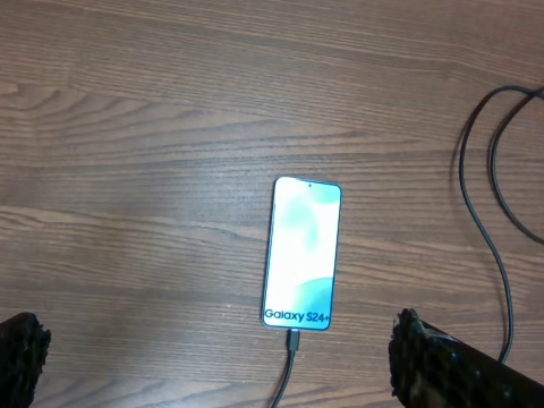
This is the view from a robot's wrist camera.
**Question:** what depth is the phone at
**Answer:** From the viewpoint of this photo, the phone is 40.0 centimeters away.

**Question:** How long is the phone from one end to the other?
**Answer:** The object referred to as the phone is roughly 15.8 centimeters long.

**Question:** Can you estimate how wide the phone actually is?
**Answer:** A grasp on the phone requires a jaw opening of about 7.4 centimeters.

